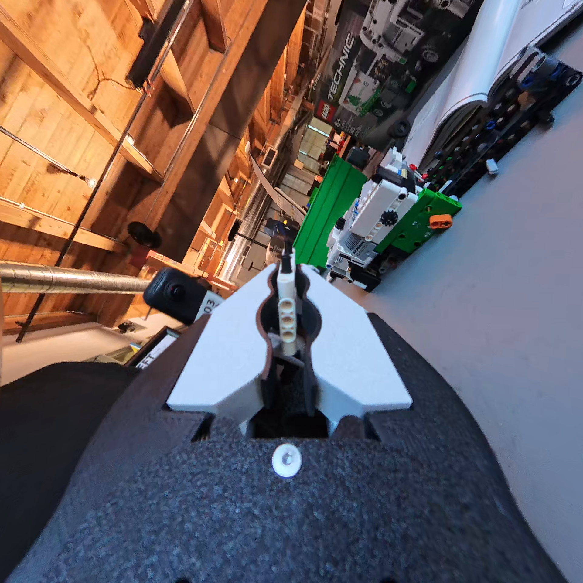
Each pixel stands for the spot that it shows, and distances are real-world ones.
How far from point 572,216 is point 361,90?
1.748 ft

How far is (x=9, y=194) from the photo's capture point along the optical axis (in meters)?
2.301

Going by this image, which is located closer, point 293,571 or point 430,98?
point 293,571

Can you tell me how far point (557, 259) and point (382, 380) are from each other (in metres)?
0.105

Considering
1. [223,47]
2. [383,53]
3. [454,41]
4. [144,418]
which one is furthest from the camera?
[223,47]

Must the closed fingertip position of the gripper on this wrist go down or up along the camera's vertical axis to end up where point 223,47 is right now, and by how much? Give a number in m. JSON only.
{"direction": "up", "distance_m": 3.954}

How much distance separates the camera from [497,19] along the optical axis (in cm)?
23.6

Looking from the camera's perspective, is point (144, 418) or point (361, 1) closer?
point (144, 418)

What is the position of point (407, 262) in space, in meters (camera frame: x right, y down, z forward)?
(0.112, -0.028, 0.236)

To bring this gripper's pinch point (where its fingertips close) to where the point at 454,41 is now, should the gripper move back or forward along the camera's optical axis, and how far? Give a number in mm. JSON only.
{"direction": "forward", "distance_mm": 224}

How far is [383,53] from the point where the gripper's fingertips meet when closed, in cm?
50.8

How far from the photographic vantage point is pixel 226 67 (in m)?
4.108

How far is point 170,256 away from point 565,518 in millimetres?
4734

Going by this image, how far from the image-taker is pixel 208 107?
4110mm

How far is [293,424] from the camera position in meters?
0.186

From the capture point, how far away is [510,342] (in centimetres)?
11.1

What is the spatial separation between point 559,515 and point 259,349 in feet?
0.343

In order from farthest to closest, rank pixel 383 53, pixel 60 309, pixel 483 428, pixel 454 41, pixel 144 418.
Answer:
pixel 60 309
pixel 383 53
pixel 454 41
pixel 483 428
pixel 144 418

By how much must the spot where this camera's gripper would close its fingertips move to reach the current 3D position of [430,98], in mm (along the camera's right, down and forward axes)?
(220, -288, 232)

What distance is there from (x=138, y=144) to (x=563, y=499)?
15.441ft

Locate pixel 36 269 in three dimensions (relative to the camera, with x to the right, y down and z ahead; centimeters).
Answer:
(-213.1, -18.7, 204.7)

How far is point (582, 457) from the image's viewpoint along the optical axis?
2.96 inches

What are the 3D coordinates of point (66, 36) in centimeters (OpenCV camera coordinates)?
(-199.8, -226.2, 217.3)

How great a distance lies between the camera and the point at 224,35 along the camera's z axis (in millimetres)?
3773

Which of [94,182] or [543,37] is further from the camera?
[94,182]

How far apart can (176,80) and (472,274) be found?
15.188 ft

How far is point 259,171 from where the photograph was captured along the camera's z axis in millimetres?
1327
